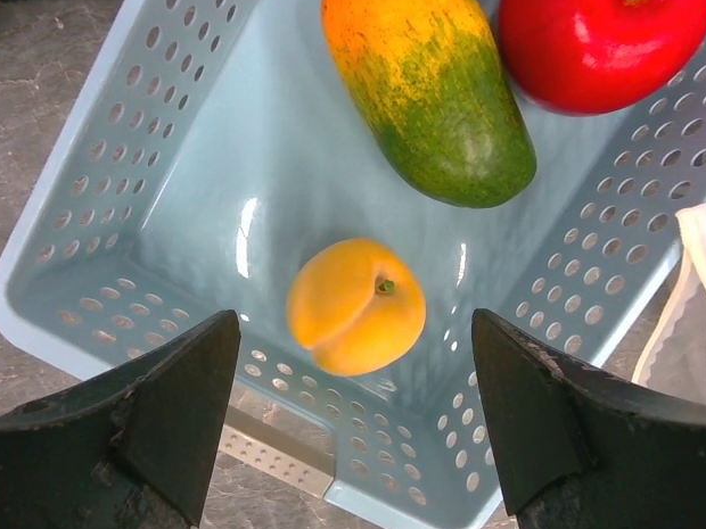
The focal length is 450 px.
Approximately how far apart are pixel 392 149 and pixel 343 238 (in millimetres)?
65

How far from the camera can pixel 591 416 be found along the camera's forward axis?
72 millimetres

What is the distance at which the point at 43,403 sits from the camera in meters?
0.08

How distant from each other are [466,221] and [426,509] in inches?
5.57

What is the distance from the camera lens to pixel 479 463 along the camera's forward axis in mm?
198

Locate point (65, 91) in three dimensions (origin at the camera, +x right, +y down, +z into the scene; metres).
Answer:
(-0.144, -0.087, 0.222)

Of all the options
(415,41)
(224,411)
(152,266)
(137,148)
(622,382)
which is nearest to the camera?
(622,382)

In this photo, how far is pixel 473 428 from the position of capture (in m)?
0.21

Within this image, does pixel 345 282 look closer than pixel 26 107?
Yes

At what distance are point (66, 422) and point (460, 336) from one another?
0.706 feet

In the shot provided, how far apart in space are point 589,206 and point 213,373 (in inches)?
7.74

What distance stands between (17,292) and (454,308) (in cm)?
20.0

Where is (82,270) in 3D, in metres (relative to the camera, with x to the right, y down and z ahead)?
(-0.120, 0.003, 0.198)

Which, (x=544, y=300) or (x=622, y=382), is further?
(x=544, y=300)

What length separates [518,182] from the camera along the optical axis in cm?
19.5

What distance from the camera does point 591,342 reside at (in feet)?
0.58

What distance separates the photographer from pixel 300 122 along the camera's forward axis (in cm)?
22.7

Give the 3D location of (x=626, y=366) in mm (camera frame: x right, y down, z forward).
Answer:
(165, 62, 262)

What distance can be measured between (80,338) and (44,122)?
12.7 cm

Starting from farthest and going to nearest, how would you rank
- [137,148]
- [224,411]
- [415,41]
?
[137,148], [415,41], [224,411]

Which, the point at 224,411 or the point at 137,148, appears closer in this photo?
the point at 224,411

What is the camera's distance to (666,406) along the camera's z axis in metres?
0.07

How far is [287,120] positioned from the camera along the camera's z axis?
227 mm
